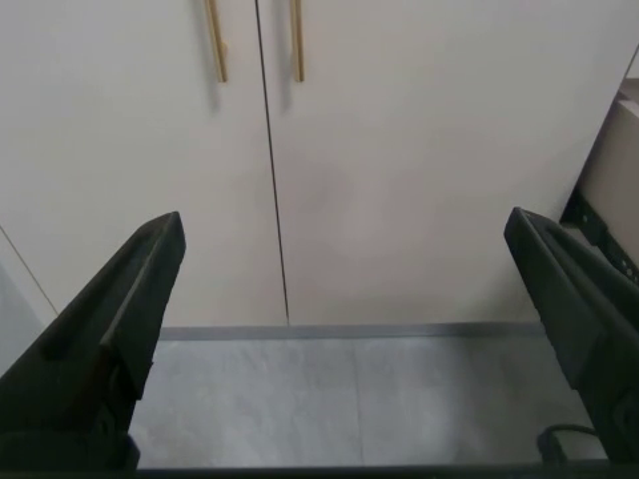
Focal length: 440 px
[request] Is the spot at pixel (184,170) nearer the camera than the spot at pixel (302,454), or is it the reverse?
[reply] the spot at pixel (184,170)
